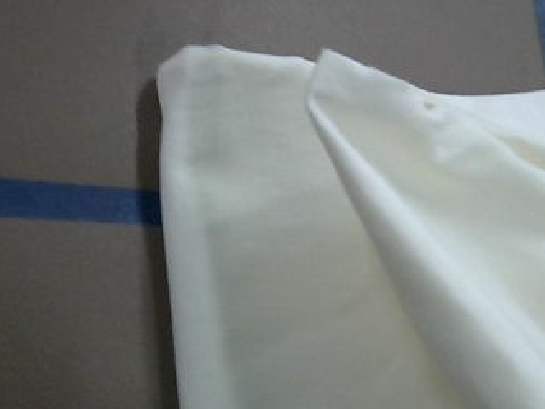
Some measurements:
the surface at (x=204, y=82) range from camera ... 218mm
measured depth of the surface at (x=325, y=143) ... 225mm
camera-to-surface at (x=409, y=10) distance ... 265mm
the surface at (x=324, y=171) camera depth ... 223mm
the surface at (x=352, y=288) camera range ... 216mm
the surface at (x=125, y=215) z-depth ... 201mm
